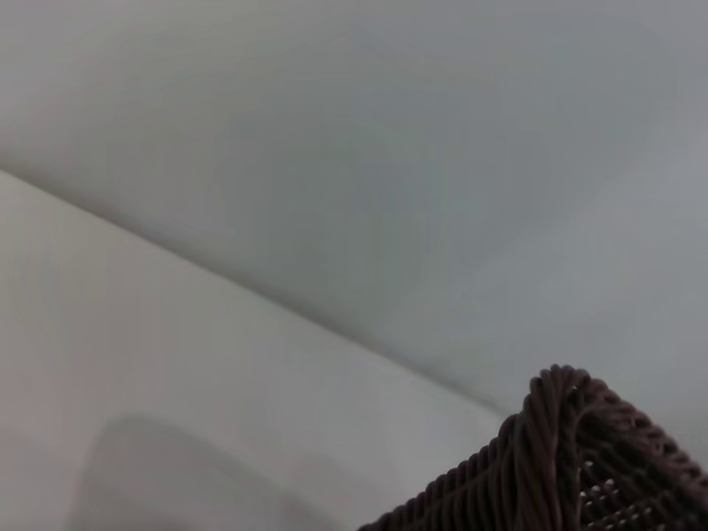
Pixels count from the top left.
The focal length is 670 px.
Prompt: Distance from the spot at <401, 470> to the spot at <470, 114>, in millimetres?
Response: about 250 mm

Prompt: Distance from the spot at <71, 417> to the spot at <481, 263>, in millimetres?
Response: about 322 mm

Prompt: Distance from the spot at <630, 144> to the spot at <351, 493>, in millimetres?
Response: about 291 mm

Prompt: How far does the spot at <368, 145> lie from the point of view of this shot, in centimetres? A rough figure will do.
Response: about 40 cm

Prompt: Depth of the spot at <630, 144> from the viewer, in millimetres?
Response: about 451 mm

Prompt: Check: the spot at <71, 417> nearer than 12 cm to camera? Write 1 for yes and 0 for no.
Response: 0

